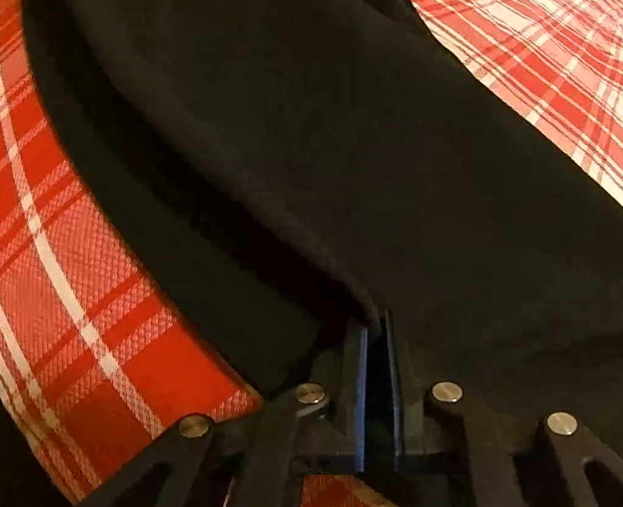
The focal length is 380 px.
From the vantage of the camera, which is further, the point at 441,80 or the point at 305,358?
the point at 441,80

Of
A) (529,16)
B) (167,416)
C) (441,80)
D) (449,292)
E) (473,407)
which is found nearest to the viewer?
(473,407)

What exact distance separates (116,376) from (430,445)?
9.0cm

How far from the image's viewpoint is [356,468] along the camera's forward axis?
6.6cm

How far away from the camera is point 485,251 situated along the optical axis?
0.140m

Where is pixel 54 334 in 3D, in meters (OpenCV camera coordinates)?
(-0.086, 0.028, 0.101)

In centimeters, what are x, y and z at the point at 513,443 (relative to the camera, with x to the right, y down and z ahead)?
(4.0, 4.1, 6.3)

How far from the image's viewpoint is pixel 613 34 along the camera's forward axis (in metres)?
0.350

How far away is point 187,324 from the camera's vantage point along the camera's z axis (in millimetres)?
112

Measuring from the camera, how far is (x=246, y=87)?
0.152 m

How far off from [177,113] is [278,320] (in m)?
0.084

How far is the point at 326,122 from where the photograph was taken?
151 millimetres

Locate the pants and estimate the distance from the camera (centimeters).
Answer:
[334,118], 15.3 centimeters

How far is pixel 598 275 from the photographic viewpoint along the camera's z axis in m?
0.144

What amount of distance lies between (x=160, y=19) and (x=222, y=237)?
13.1 centimetres

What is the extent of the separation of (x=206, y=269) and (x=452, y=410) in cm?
8.4

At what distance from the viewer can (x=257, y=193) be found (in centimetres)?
12.3

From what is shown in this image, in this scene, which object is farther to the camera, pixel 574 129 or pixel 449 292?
pixel 574 129
